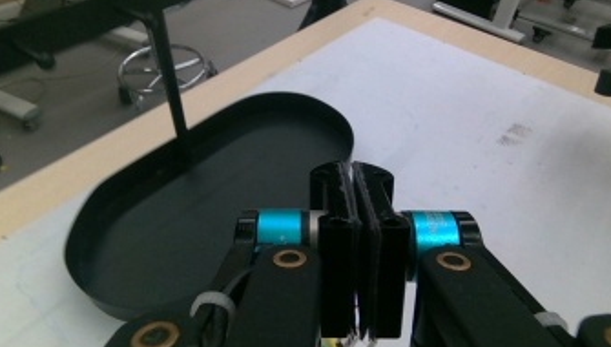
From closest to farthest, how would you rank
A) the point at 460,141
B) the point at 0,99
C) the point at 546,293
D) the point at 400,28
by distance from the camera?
the point at 546,293, the point at 460,141, the point at 400,28, the point at 0,99

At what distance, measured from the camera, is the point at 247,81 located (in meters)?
0.562

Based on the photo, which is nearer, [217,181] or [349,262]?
[349,262]

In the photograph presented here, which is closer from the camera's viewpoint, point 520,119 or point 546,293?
point 546,293

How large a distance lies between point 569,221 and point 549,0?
8.414ft

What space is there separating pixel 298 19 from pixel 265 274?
219.1 centimetres

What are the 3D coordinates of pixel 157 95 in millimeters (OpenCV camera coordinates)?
(-567, -298, 1519)

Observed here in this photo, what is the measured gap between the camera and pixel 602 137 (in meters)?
0.475

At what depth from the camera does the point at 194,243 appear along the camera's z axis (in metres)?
0.350

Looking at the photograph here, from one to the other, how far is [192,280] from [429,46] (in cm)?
50.2

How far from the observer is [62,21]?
0.241m

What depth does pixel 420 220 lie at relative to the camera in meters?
0.085

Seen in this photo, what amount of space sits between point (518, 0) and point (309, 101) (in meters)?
1.941

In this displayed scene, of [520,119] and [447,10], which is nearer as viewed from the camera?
[520,119]

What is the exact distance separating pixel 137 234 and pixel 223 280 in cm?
31.1

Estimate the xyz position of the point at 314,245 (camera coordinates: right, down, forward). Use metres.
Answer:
(0.002, 0.015, 0.084)

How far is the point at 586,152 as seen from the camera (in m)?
0.455

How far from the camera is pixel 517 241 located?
14.42 inches

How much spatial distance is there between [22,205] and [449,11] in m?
2.257

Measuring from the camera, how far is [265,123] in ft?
1.528

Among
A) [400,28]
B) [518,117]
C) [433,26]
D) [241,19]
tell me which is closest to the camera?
[518,117]

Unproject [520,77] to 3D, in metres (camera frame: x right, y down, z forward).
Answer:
(0.308, -0.137, 0.561)

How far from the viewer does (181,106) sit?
367 millimetres
